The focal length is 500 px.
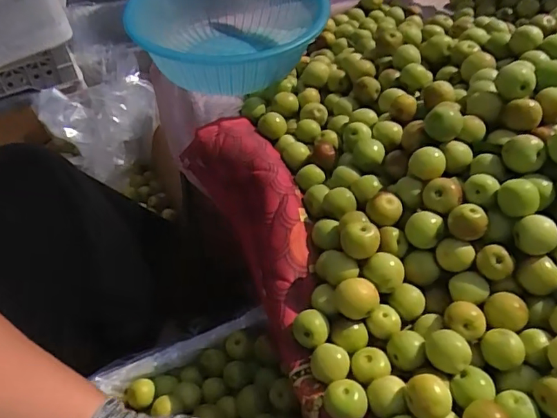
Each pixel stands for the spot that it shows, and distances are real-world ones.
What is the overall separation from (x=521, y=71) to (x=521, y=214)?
0.146 meters

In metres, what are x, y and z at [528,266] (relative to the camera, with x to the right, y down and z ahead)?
(0.209, 0.048, 0.444)

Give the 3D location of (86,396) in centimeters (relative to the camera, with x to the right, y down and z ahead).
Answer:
(-13.0, 12.6, 32.6)

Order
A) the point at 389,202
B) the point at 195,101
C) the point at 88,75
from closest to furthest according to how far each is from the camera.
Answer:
the point at 389,202 → the point at 195,101 → the point at 88,75

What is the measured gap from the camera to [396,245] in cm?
47.1

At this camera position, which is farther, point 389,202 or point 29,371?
point 389,202

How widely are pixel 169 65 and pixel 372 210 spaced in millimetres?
339

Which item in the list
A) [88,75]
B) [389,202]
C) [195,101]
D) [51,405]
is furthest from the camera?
[88,75]

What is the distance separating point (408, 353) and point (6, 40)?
958mm

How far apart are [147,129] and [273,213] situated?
51.2 centimetres

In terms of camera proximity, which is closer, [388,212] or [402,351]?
[402,351]

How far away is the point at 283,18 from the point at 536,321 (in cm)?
60.8

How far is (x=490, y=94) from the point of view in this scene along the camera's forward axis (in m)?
0.511

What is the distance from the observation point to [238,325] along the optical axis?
63.8 cm

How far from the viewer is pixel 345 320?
45.0 centimetres

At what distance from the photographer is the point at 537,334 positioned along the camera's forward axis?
0.429 meters

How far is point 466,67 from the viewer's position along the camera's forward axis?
0.593 metres

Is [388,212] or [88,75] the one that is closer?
[388,212]

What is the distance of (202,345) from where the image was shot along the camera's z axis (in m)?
0.621

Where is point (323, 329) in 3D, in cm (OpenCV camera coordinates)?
(3.7, 10.6, 44.4)

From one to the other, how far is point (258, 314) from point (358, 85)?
1.033 ft

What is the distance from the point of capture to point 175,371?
610 millimetres

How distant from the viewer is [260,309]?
64.6 centimetres
